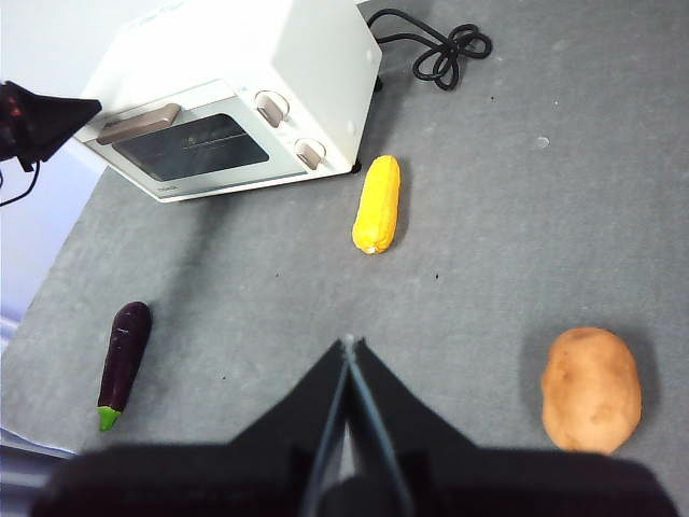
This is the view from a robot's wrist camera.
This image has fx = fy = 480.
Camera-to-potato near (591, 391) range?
32 centimetres
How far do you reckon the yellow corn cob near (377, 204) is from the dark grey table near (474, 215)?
10 centimetres
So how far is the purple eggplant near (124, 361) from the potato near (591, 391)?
55 centimetres
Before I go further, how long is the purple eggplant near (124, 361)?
16 centimetres
